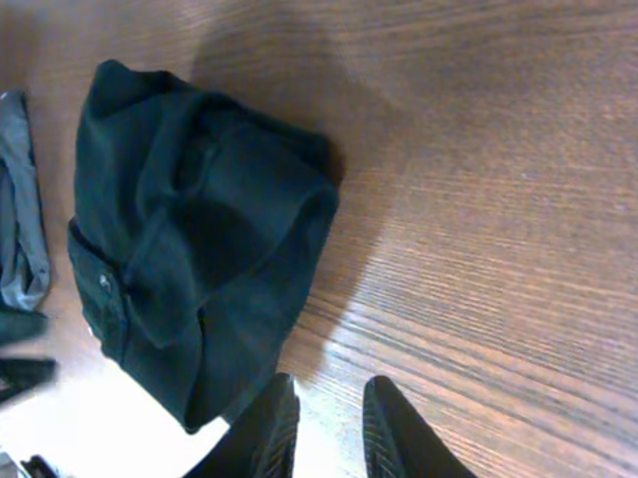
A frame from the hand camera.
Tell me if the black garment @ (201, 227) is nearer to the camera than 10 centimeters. nope
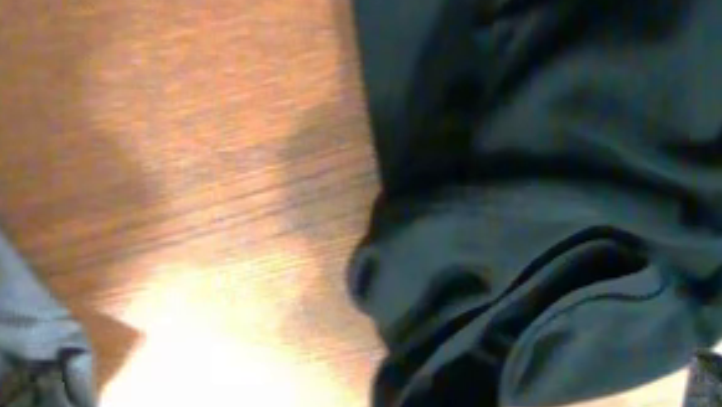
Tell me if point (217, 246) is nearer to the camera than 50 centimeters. yep
